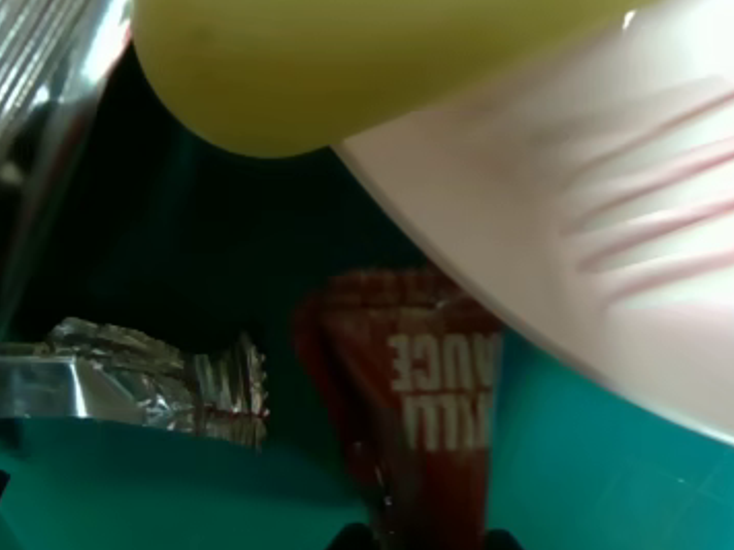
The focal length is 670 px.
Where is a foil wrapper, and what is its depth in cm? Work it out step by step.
Position in the image: (99, 371)
Edges: (108, 419), (116, 329)
Size in pixels = √((116 - 108)² + (419 - 329)²) = 90 px
Physical size ≈ 1.4 cm
Depth = focal length × physical size / size in pixels = 670 × 1.4 / 90 = 10.4 cm
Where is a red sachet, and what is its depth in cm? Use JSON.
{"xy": [396, 330], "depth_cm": 8.2}
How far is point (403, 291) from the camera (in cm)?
8.3
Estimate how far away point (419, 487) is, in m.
0.081
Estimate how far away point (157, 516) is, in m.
0.110
